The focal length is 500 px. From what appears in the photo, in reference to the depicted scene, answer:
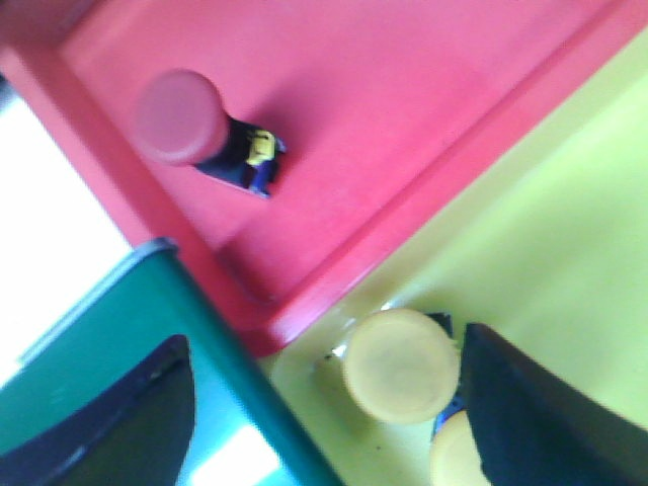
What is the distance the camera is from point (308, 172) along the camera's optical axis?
0.262 metres

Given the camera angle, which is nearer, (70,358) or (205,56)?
(70,358)

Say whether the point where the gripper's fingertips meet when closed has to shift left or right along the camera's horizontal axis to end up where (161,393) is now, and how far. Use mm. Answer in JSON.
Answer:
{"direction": "left", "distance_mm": 32}

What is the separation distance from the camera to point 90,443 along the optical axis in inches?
2.82

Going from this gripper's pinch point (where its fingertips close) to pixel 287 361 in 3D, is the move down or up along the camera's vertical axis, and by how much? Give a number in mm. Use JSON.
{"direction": "down", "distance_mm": 28}

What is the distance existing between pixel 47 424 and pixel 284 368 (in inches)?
3.87

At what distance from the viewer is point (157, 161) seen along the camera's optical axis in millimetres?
200

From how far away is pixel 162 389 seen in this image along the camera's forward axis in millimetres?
93

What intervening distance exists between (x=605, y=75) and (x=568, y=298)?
0.319 feet

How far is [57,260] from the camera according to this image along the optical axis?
29.7cm

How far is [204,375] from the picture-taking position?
19.3 centimetres

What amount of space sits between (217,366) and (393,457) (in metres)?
0.101

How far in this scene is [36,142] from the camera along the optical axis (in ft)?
1.017

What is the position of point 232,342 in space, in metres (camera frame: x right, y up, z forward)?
(-0.035, -0.044, 0.199)

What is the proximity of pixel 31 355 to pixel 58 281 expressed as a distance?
0.096 m

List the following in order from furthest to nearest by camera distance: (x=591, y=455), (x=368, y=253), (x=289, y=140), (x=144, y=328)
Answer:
(x=289, y=140) > (x=368, y=253) > (x=144, y=328) > (x=591, y=455)

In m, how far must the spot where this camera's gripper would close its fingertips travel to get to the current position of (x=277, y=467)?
0.088

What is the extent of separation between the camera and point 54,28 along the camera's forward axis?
0.299 metres

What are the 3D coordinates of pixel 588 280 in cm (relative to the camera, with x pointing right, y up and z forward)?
(11.9, -2.2, 22.4)

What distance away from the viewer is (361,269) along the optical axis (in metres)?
0.219

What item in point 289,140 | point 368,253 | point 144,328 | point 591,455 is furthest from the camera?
point 289,140

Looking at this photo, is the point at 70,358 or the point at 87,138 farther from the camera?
the point at 87,138

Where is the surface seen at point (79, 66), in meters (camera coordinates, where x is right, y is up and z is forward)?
(-0.146, 0.100, 0.305)

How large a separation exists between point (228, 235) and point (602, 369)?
0.619ft

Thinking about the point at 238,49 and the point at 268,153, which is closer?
the point at 268,153

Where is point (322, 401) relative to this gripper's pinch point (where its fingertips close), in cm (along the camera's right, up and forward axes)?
(-0.2, -5.1, 12.8)

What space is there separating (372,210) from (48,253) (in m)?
0.196
